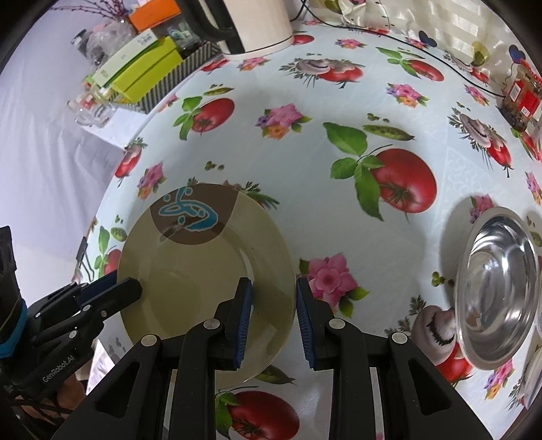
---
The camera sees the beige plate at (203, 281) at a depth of 14 centimeters.
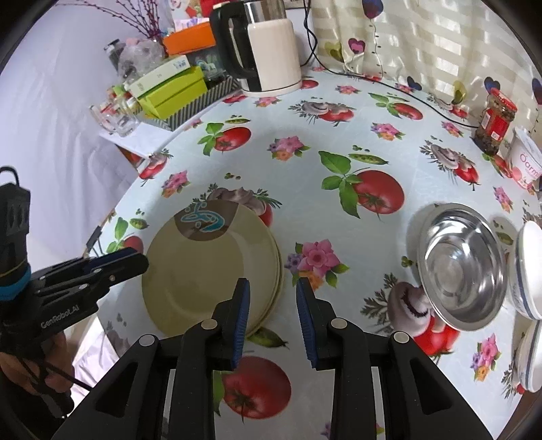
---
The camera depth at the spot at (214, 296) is 18 centimeters.
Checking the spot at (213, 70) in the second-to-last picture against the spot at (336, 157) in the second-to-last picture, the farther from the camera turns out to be the spot at (213, 70) in the second-to-last picture.
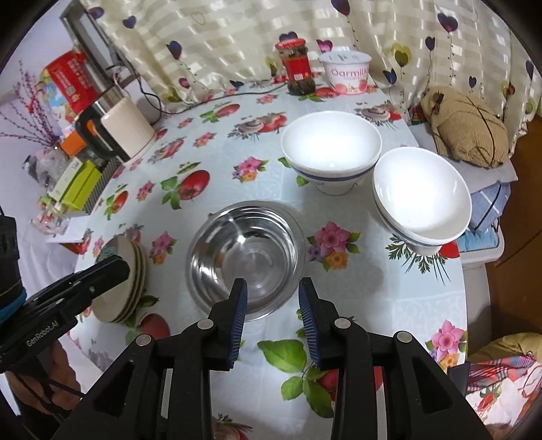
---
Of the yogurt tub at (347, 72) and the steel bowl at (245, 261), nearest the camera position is the steel bowl.
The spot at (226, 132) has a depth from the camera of 39 centimeters.
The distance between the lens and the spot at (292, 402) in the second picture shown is 14 centimeters.
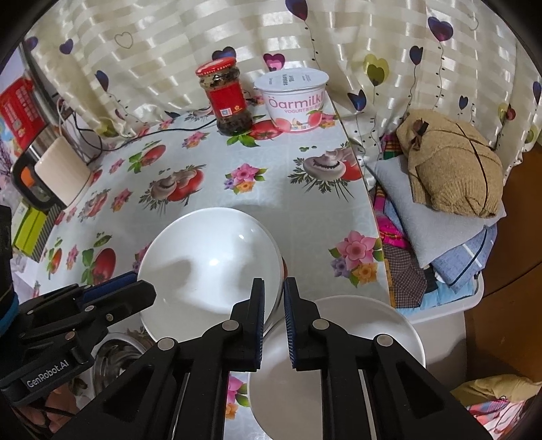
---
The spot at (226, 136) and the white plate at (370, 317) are 35 centimeters apart.
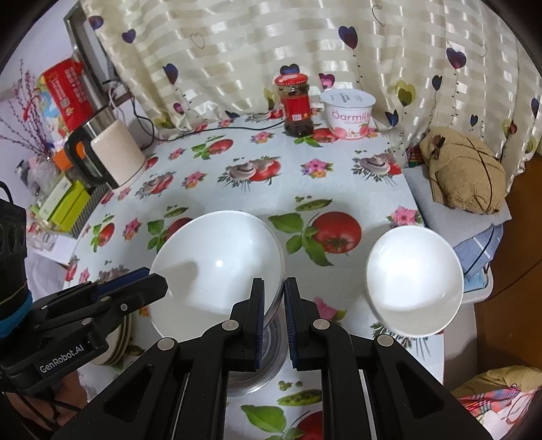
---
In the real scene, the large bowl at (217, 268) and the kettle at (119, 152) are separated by 48 centimeters, point to point.
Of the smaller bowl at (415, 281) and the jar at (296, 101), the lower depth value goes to the smaller bowl.
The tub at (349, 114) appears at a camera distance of 33 centimeters.
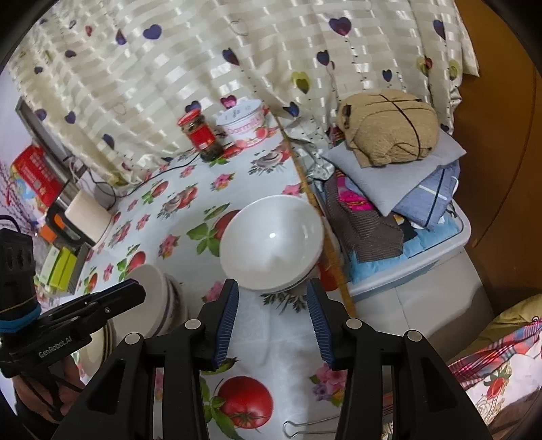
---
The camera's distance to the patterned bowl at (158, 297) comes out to 20 centimeters.
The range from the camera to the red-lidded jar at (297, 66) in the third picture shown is 33 centimeters.
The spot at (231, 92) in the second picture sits 45 centimeters from the camera.
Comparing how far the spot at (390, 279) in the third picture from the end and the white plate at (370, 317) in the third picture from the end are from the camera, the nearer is the white plate at (370, 317) in the third picture from the end.
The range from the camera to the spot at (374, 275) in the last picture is 49 centimeters.
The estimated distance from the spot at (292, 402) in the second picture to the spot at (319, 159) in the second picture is 28 centimeters.
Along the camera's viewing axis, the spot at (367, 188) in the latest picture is 48 centimeters out.
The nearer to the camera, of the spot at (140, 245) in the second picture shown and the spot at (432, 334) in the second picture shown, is the spot at (432, 334) in the second picture shown.
